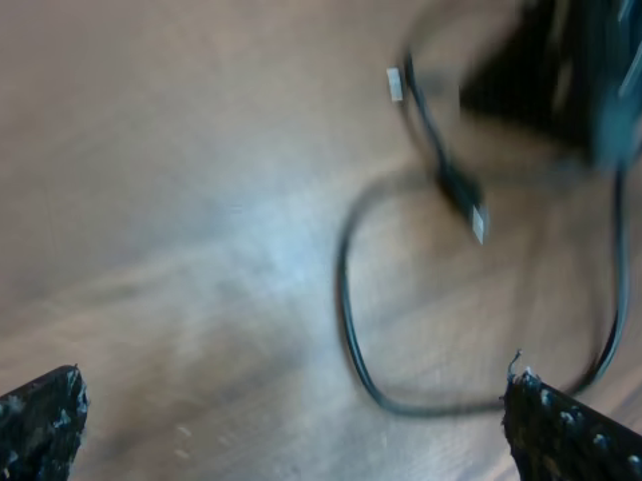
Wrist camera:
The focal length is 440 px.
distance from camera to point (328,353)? 22 centimeters or so.
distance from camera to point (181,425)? 20 centimeters or so.
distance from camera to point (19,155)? 22 centimeters or so.
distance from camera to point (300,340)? 22 centimeters or so.
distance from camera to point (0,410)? 7 centimeters or so.
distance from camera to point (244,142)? 24 centimeters or so.
